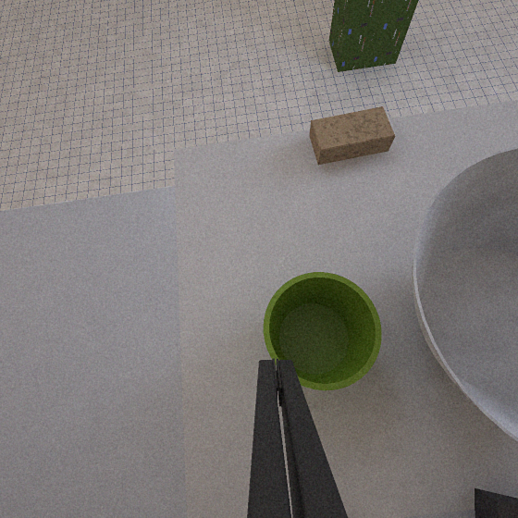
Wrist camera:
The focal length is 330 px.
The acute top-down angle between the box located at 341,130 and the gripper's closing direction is 10 degrees.
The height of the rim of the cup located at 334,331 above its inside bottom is 51 mm.
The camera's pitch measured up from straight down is 20 degrees.
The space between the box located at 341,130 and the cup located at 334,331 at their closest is 120 mm.
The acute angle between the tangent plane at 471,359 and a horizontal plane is 0 degrees.
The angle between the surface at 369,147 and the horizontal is 90 degrees.
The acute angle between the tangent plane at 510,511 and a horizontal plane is 0 degrees.
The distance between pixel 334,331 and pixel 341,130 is 170 mm.
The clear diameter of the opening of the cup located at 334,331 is 62 mm.
